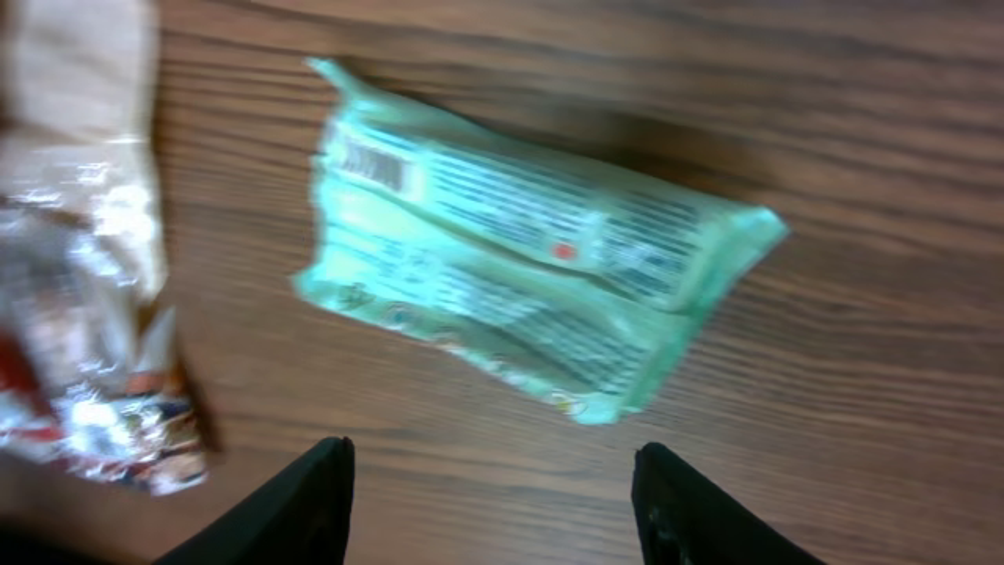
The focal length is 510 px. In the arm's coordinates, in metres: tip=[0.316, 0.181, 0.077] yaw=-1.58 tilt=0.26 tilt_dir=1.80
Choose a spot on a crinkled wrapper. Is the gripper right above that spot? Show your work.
Crinkled wrapper: pixel (87, 346)
Spot straight below the gripper: (548, 313)
Offset right in the image ≈ -0.191 m
Offset up in the image ≈ -0.048 m
Image right, in the arm's axes = (cos(yaw), sin(yaw)) = (cos(-1.58), sin(-1.58)) = (-0.009, -1.000)
Image up, in the arm's axes = (-sin(yaw), cos(yaw)) = (1.000, -0.009)
Move = offset right × image right + offset up × image up = -0.191 × (-0.009, -1.000) + (-0.048) × (1.000, -0.009) = (-0.046, 0.191) m
Goal = tip + move = (0.316, 0.181) + (-0.046, 0.191) = (0.270, 0.372) m
Distance to move = √((-0.046)² + 0.191²) = 0.196 m
Lined up (within 0.02 m)? 0.196 ≥ 0.02, so no
